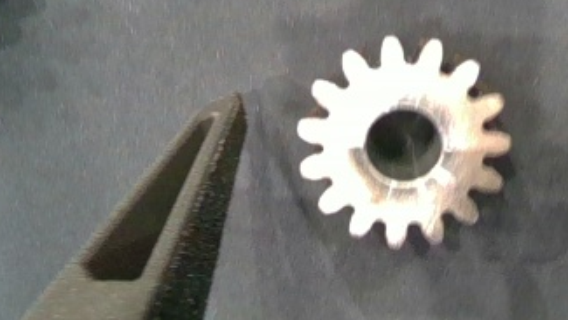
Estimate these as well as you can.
Question: From this vantage point, how far off is point (278, 233) (millimeters)?
Answer: About 142 mm.

Question: So how much further back is point (369, 291) than point (364, 76), then (millimeters)?
Answer: About 32 mm.

Question: How far away from the viewer does point (233, 60) sit (millimeters)?
Answer: About 134 mm.

Question: Camera distance of point (450, 306) (millimeters)?
Answer: About 139 mm.

Question: camera to point (63, 193) distance pls
Measure in millimeters.
Answer: About 149 mm.

Question: How far is point (408, 245) from me, looking through this camera (millimeters)?
Answer: About 137 mm.

